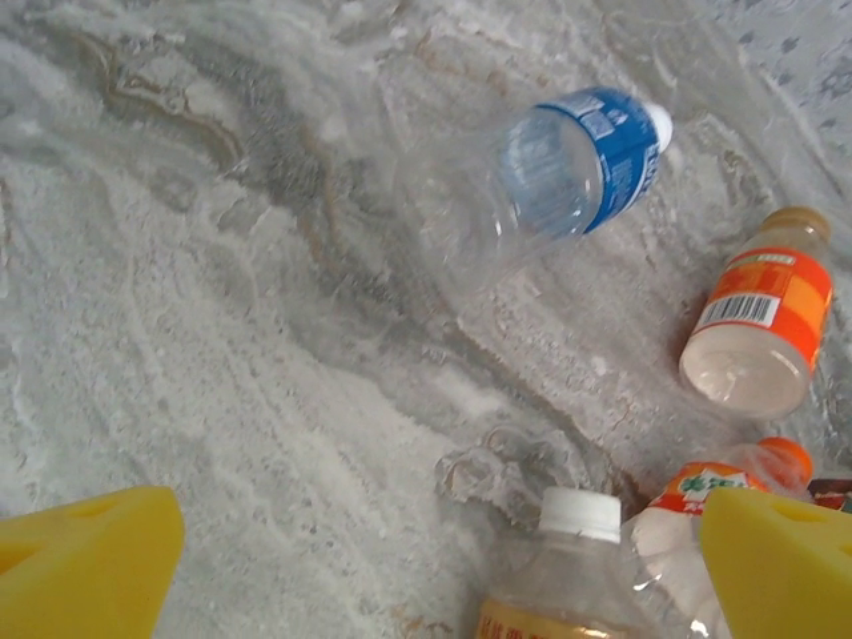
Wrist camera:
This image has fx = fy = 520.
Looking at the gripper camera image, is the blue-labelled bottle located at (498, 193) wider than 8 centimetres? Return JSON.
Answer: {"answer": false}
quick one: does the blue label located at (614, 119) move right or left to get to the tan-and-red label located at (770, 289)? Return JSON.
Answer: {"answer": "right"}
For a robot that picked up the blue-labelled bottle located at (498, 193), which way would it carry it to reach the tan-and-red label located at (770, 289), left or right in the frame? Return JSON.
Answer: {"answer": "right"}
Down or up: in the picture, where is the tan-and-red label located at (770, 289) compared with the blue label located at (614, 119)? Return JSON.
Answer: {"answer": "down"}
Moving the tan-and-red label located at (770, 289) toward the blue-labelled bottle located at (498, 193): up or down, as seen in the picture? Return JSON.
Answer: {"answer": "up"}
